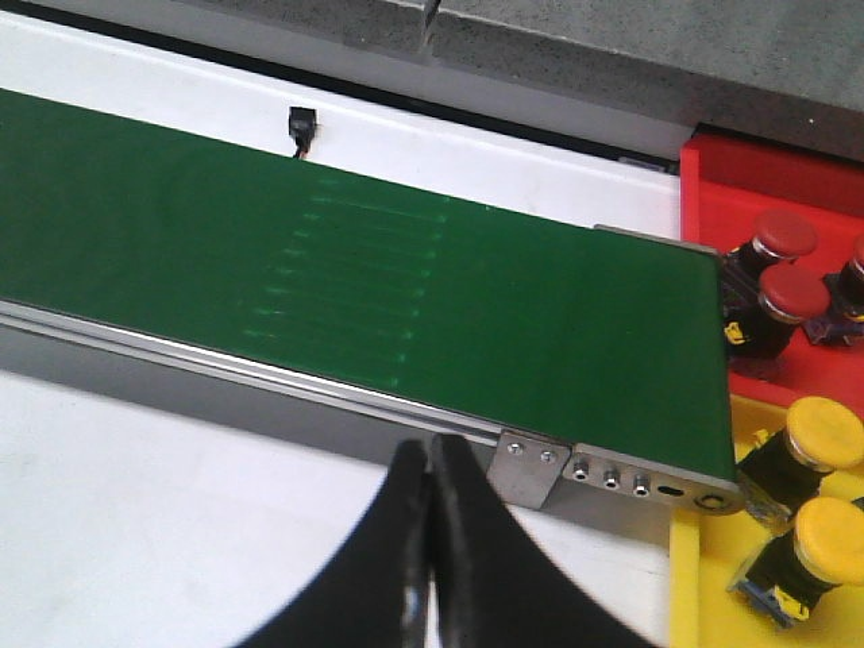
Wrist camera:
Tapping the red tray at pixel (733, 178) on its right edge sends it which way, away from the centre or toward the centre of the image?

toward the centre

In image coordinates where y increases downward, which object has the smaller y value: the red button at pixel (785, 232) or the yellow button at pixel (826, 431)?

the red button

